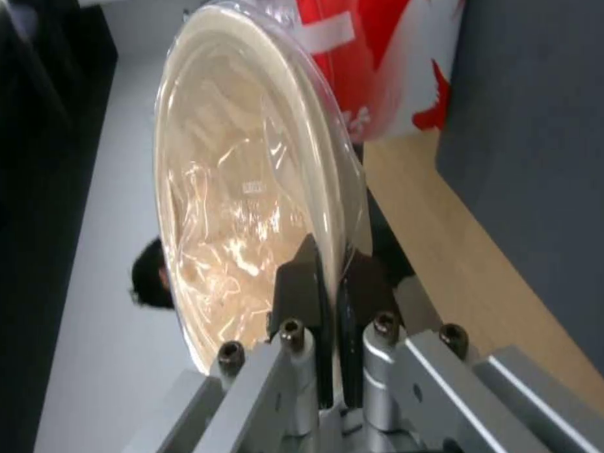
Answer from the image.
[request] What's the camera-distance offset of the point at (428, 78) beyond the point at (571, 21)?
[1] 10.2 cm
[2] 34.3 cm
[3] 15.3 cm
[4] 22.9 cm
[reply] [3] 15.3 cm
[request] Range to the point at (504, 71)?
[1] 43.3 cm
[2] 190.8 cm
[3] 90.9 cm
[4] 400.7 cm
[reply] [1] 43.3 cm
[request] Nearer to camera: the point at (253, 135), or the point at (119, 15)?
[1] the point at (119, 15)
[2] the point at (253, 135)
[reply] [2] the point at (253, 135)
